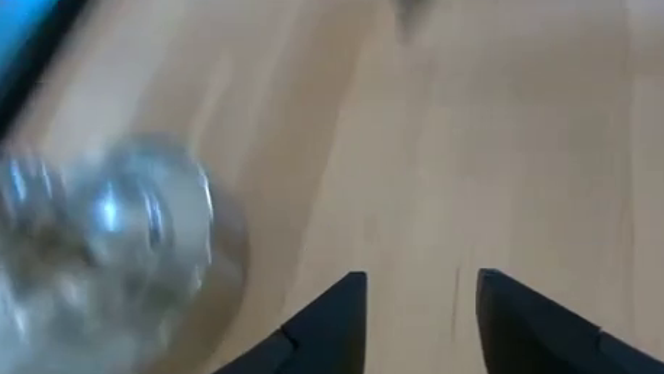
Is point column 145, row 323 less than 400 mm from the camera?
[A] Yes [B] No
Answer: [A]
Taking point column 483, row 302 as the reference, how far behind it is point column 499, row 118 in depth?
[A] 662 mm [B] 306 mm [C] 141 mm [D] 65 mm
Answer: [C]
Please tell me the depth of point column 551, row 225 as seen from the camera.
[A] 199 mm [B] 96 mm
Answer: [A]
